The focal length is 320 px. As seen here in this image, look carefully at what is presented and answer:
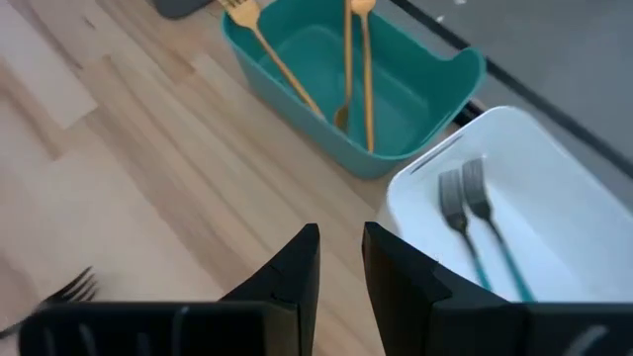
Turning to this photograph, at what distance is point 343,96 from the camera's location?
1.101 feet

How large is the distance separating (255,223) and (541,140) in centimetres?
23.9

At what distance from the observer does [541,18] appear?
5.152 feet

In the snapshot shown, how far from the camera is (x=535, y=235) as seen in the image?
0.935 ft

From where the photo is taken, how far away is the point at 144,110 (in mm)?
321

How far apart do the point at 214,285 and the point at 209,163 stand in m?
0.111

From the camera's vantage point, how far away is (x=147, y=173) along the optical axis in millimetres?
298

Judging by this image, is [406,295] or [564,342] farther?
[406,295]

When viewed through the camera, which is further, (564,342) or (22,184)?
(22,184)

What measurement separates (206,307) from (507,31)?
6.268 ft

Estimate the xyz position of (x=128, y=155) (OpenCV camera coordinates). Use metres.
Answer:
(-0.177, -0.022, 0.303)

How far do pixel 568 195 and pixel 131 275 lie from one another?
0.354 m

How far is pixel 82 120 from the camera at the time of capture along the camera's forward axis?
313mm

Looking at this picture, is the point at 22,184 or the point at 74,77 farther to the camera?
the point at 74,77

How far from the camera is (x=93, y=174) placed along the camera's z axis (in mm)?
294

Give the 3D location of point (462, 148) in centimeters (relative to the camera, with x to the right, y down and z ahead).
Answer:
(12.7, -2.6, 27.3)

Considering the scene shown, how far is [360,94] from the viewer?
0.337 m

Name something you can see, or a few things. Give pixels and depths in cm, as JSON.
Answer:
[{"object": "teal bin", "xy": [415, 110], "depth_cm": 32.9}, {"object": "white bin", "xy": [584, 237], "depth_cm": 24.7}]
